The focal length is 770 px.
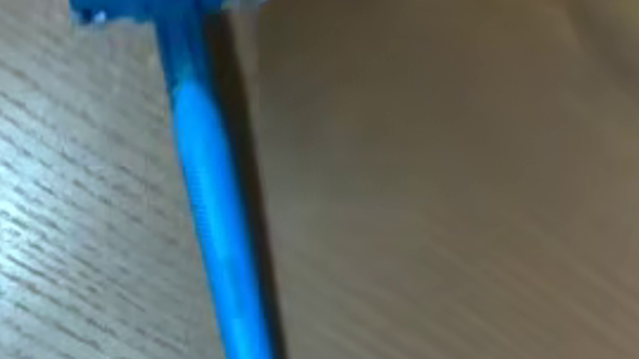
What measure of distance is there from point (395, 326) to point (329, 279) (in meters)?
0.02

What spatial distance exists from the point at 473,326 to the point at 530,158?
0.149ft

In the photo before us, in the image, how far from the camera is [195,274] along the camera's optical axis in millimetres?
183

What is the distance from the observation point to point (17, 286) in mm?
177

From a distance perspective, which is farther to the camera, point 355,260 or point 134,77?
point 355,260

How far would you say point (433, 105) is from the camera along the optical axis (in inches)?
7.11

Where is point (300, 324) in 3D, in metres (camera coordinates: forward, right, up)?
(0.191, -0.005, -0.036)

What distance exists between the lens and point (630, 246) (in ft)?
0.65

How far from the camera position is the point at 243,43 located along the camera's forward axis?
170mm

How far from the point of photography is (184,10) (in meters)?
0.16

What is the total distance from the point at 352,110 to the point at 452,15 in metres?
0.03

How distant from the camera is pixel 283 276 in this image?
7.37 inches

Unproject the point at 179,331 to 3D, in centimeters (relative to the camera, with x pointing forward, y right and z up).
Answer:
(18.7, -3.5, -3.7)

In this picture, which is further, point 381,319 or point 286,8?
point 381,319

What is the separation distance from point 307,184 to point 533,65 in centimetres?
5.9

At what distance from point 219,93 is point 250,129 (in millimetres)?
11

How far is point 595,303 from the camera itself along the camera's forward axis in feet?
0.67

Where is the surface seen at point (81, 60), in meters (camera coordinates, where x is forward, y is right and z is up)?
(0.165, -0.052, 0.026)

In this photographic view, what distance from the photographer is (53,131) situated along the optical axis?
0.17 meters
